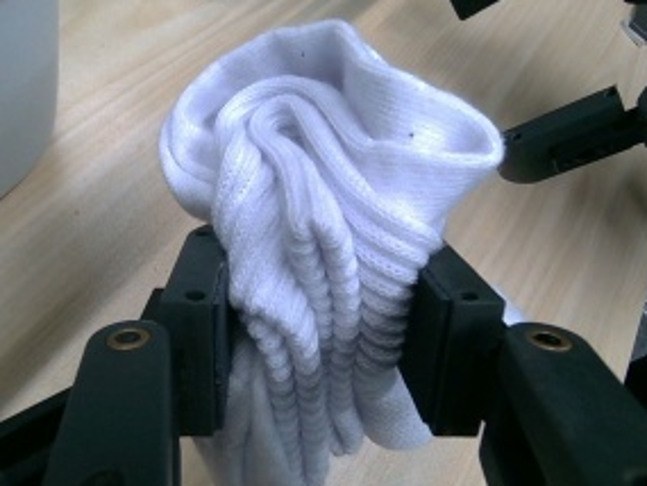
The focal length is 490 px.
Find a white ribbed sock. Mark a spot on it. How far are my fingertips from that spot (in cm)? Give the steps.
Where the fingertips would meet: at (320, 272), depth ≈ 11.2 cm
White ribbed sock: at (325, 155), depth ≈ 8.9 cm
Ahead = object depth − fingertip depth = 8.9 − 11.2 = -2.3 cm
Right of the fingertips ≈ -0.1 cm
Down from the fingertips ≈ -2.1 cm
Straight-line distance = √(ahead² + right² + down²) = √((-2.3)² + (-0.1)² + (-2.1)²) = 3.1 cm
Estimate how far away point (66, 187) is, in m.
0.154
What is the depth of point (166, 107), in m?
0.177
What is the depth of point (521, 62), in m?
0.265
